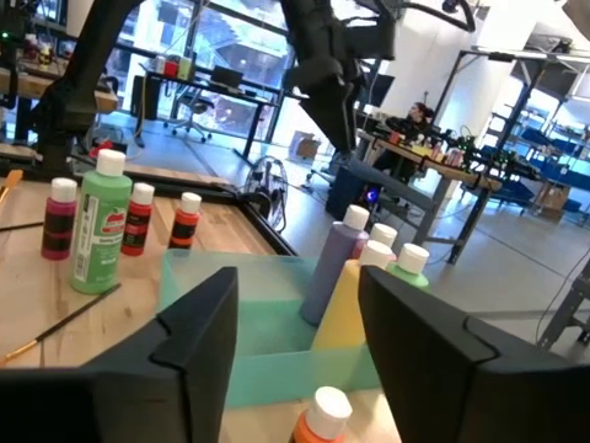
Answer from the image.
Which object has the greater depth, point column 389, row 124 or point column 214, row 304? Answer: point column 389, row 124
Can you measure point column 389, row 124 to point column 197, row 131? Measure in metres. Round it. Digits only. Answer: 2.4
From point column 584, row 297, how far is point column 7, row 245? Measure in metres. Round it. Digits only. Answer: 3.0
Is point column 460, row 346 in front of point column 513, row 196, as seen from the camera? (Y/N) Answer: Y
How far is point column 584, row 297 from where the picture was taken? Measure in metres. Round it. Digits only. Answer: 2.5
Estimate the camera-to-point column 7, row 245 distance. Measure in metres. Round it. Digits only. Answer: 0.5
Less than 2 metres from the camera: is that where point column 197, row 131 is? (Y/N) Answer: N
